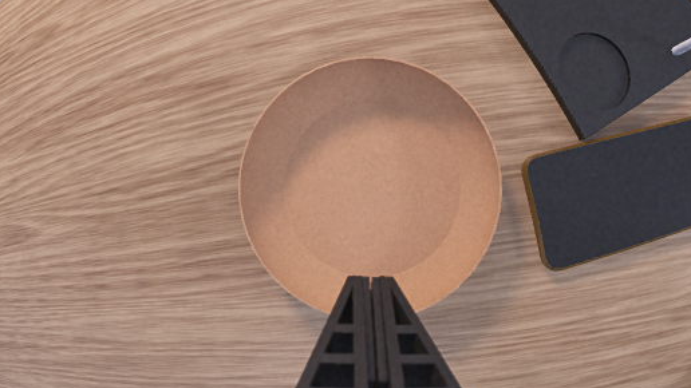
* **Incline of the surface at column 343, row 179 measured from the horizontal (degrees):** 0 deg
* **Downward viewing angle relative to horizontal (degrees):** 80 deg
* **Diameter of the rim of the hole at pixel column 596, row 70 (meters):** 0.049 m
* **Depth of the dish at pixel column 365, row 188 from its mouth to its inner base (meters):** 0.024 m
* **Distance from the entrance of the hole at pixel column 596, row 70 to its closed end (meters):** 0.003 m
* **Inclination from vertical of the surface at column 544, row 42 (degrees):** 90 deg
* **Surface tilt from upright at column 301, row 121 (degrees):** 58 deg
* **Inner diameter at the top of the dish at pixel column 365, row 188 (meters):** 0.143 m
